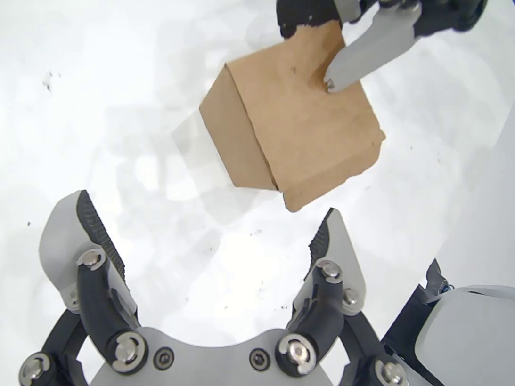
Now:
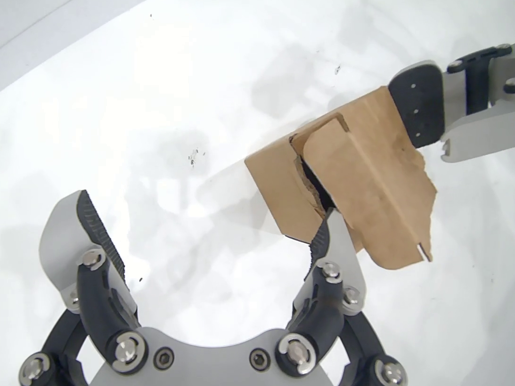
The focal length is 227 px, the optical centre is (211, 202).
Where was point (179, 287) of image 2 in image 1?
hidden
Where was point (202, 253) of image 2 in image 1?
[86, 182]
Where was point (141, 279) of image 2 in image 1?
[27, 222]
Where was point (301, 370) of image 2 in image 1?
on the gripper
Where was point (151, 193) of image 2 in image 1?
[12, 131]
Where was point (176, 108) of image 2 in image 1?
[17, 34]
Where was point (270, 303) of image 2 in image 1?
[176, 220]
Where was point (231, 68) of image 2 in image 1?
out of view
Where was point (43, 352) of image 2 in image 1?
on the gripper
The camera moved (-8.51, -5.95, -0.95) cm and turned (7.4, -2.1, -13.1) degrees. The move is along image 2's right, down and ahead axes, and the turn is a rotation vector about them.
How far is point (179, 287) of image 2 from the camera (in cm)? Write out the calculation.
Same point in image 1: hidden, so can't triangulate
Depth by eye ≈ 19.5 cm
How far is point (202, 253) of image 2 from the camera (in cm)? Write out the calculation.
Same point in image 1: (86, 182)
Lens distortion: small
Without the rotation = (86, 182) rotated by (-7.4, 2.1, 13.1) degrees = (102, 185)
Disparity in x = 102 - 202 = -100 px
Pixels from centre = 102 - 211 = -109 px
Depth = (focal length × move right - pixels from centre × move ahead) / disparity = (227 × (-8.51) - (-109) × (-0.95)) / (-100) = (-1931.77 - 103.55) / (-100) = -2035.32 / (-100) = 20.4 cm
